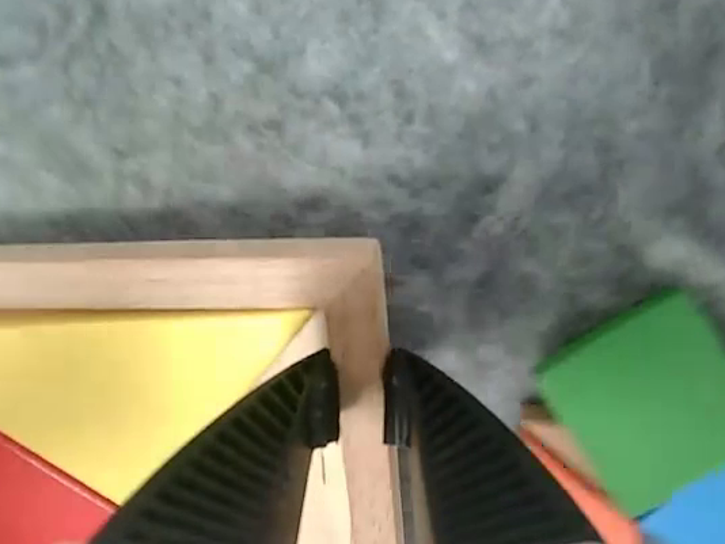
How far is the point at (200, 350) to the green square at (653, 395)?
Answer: Approximately 95 millimetres.
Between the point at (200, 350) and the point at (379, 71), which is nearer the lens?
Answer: The point at (379, 71).
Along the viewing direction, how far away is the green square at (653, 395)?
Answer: Approximately 118 millimetres.
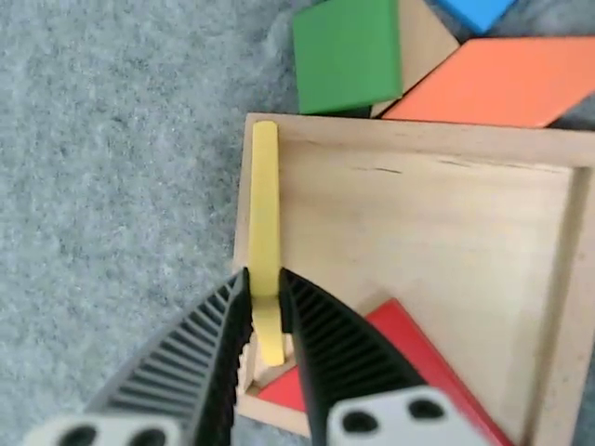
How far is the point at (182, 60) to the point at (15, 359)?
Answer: Approximately 188 millimetres.
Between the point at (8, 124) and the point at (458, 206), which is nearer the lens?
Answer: The point at (458, 206).
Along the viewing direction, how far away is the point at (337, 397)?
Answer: Approximately 81 millimetres.
